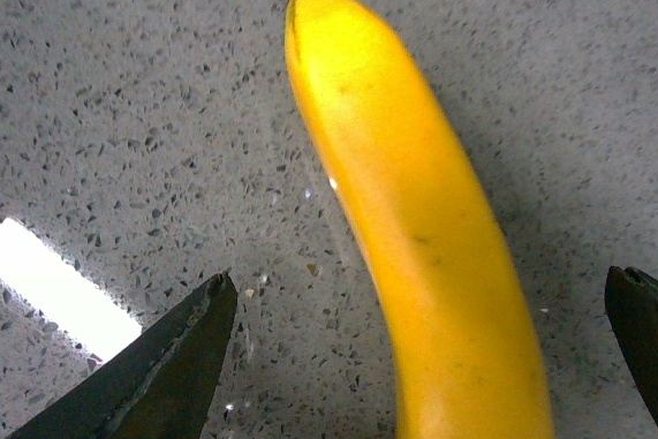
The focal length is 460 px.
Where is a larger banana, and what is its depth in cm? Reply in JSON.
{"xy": [473, 388], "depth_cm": 9.5}
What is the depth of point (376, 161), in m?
0.104
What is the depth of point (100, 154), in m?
0.124
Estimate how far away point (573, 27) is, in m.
0.159
